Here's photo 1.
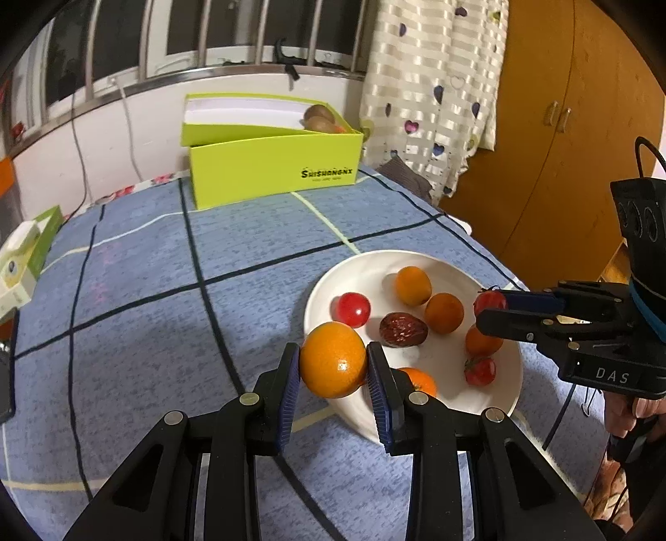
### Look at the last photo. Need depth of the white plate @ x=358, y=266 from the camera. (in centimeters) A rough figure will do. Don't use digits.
twenty-four centimetres

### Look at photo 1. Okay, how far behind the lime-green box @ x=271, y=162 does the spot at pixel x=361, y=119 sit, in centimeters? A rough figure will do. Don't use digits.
twenty-four centimetres

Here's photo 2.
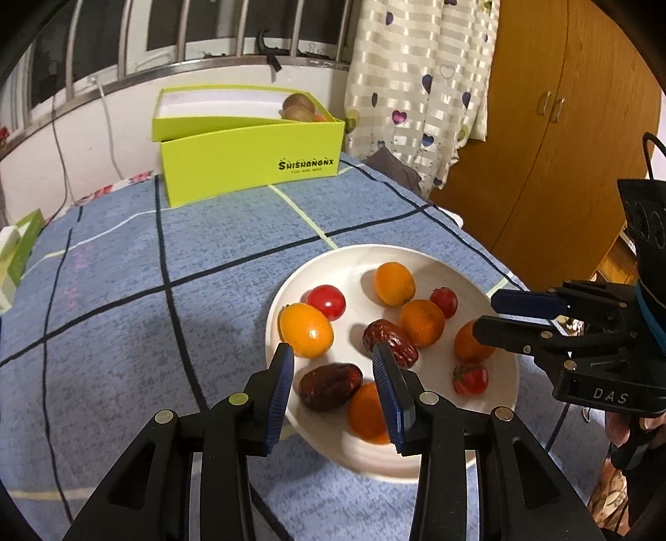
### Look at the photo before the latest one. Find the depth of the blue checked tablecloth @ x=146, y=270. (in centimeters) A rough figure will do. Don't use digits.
twenty-three centimetres

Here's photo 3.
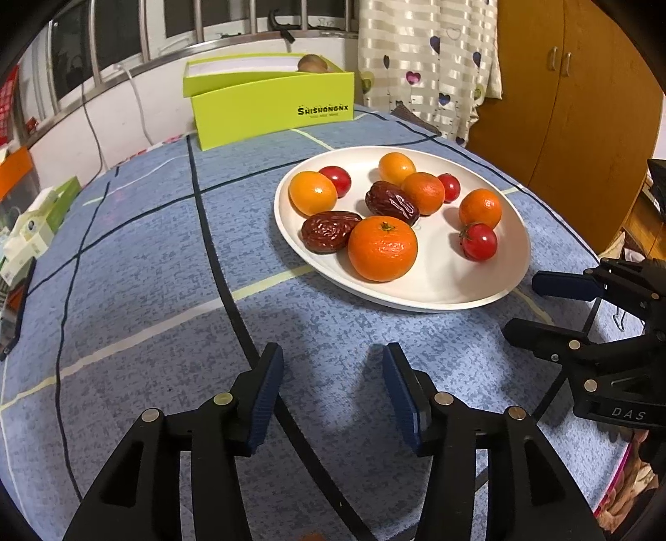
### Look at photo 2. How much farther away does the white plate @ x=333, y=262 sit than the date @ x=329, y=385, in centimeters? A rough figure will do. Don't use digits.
eight centimetres

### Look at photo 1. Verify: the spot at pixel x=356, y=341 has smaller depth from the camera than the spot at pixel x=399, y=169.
yep

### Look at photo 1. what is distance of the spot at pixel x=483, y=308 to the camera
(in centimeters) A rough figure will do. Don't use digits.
fourteen centimetres

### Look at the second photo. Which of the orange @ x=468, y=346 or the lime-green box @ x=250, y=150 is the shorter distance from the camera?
the orange

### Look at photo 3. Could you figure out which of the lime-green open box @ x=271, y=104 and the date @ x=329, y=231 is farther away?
the lime-green open box

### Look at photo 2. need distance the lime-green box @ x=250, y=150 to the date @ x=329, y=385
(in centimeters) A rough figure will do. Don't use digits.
thirty centimetres

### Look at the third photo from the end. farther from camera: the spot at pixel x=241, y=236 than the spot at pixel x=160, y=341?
yep

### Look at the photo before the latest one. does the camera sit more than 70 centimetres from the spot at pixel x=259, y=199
nope

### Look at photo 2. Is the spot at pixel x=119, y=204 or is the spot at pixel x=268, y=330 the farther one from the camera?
the spot at pixel x=119, y=204

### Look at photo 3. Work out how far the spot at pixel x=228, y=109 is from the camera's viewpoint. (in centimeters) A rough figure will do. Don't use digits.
twenty-nine centimetres

